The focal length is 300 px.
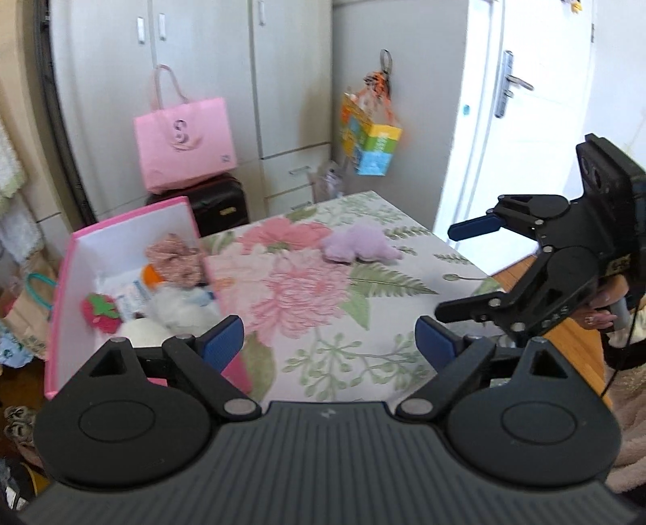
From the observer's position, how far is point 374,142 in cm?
90.2

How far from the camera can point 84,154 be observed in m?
0.732

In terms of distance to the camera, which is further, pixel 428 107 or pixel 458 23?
pixel 428 107

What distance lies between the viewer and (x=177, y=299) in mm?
325

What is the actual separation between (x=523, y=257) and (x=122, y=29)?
212.2 centimetres

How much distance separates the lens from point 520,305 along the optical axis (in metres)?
0.158

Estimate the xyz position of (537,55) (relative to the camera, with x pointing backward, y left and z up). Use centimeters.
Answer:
(-65.0, -70.0, 64.2)

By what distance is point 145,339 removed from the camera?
0.874 ft

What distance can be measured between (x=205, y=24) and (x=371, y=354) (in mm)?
1063

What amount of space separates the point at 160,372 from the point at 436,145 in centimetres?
88.8

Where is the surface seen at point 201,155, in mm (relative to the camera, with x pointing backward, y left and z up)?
(-877, 399, 302)

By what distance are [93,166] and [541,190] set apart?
72.28 inches

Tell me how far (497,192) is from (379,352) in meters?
0.902

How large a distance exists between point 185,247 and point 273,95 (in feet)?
2.839

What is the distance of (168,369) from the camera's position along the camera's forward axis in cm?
8.1

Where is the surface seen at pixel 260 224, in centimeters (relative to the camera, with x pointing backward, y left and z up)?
(-55.7, 12.3, 4.6)

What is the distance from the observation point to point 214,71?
86.2 centimetres

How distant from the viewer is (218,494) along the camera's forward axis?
1.38 inches

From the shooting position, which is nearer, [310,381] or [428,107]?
[310,381]

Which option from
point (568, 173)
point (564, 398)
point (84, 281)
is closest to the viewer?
point (564, 398)

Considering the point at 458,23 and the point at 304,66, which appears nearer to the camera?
the point at 458,23

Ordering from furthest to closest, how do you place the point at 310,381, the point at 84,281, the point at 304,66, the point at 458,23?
the point at 304,66
the point at 458,23
the point at 84,281
the point at 310,381

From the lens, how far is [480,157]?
0.826 m
